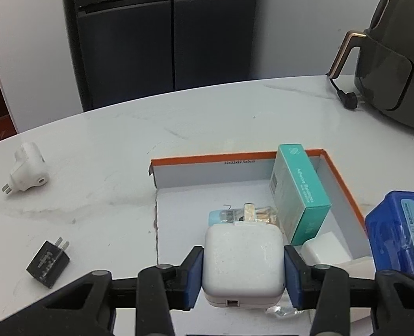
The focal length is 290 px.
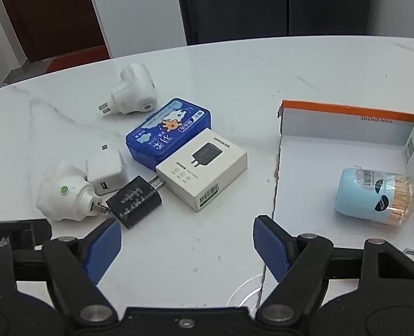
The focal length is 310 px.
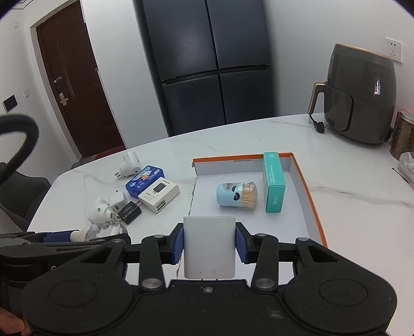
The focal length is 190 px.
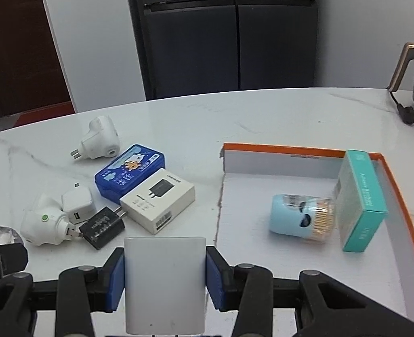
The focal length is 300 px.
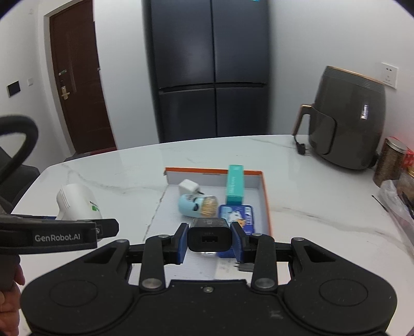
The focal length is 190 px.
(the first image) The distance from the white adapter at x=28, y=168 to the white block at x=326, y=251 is 40 cm.
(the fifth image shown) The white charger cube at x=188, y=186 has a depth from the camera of 40 cm.
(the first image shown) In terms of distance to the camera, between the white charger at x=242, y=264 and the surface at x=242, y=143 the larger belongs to the surface at x=242, y=143.
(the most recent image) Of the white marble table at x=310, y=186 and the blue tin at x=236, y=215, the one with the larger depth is the white marble table.
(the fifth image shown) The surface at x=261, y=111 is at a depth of 141 cm.
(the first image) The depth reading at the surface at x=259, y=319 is 26 cm.
